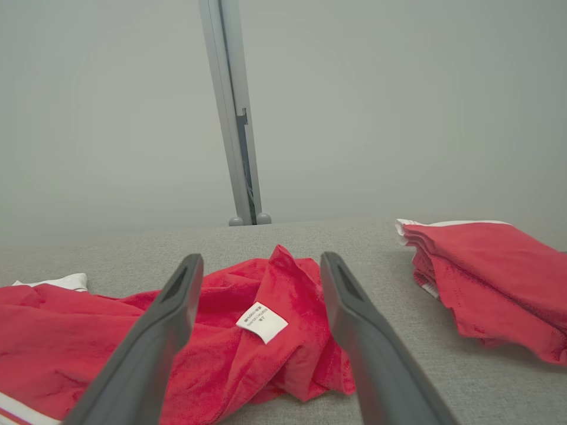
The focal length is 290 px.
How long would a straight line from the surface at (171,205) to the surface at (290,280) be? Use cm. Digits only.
59.8
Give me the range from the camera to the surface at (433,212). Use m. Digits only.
0.763
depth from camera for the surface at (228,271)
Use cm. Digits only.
27.3
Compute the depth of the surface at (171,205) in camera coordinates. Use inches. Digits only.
29.6
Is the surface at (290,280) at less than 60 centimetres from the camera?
Yes
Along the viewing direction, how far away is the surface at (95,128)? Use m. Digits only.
0.665
